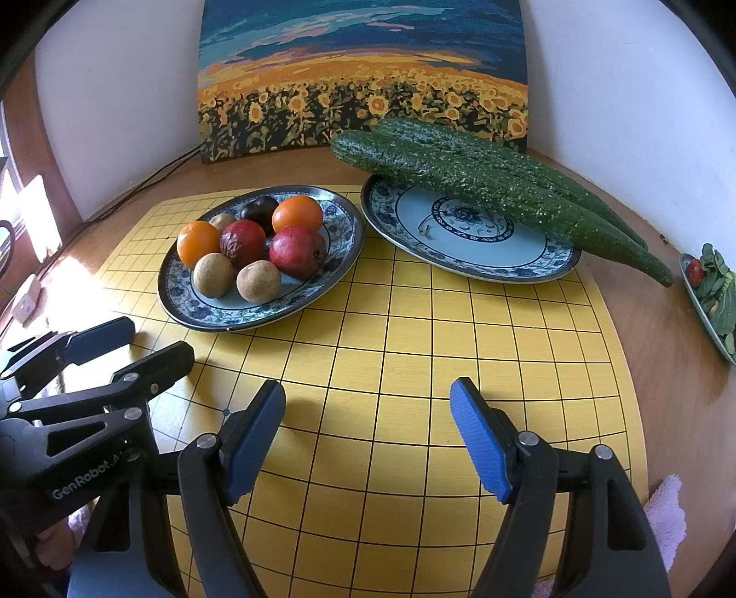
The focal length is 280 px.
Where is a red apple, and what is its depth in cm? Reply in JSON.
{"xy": [297, 252], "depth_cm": 14.2}
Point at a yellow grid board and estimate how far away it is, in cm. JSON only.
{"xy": [369, 501], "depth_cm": 9.2}
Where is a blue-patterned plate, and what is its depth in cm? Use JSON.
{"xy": [440, 229], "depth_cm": 18.8}
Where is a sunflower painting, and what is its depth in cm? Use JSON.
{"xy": [290, 73], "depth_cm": 27.1}
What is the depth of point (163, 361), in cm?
10.5
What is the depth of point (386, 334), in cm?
14.1
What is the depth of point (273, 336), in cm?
14.1
